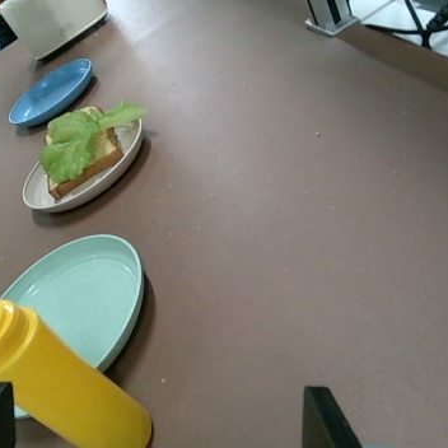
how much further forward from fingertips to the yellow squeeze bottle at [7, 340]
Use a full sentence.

Only counting the approach direction, the yellow squeeze bottle is forward of the fingertip plane by 10.3 centimeters.

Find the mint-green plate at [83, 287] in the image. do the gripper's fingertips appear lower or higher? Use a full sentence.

In the image, the gripper's fingertips appear lower than the mint-green plate at [83, 287].

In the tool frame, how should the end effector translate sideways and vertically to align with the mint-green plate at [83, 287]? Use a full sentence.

The alignment correction needed for the mint-green plate at [83, 287] in gripper coordinates is 10.2 centimeters left and 5.3 centimeters down.

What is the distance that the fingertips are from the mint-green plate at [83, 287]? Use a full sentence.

The straight-line distance between the gripper tips and the mint-green plate is 36.0 centimeters.

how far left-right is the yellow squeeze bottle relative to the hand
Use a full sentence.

Seen from the wrist camera, the yellow squeeze bottle is offset from the fingertips by 9.1 centimeters left.

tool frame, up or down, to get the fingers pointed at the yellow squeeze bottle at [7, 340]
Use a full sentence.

For pointing at the yellow squeeze bottle at [7, 340], the required vertical shift in gripper coordinates is down.

